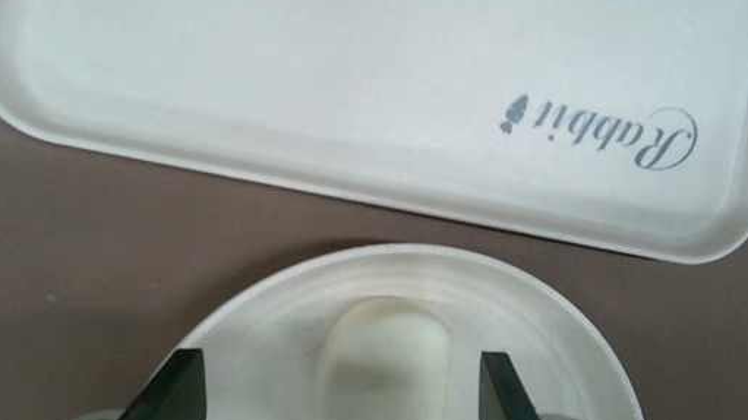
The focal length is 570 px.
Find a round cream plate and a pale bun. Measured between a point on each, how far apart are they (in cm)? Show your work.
Round cream plate: pixel (568, 356), depth ≈ 21.6 cm
Pale bun: pixel (379, 395), depth ≈ 18.3 cm
Difference in the image plane ≈ 7.3 cm
Depth difference = 21.6 - 18.3 = 3.3 cm
Distance = sqrt(difference in the image plane^2 + depth difference^2) = sqrt(7.3^2 + 3.3^2) = 8.0 cm
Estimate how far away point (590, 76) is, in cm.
22.8
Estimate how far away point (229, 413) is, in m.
0.198
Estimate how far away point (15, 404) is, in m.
0.199
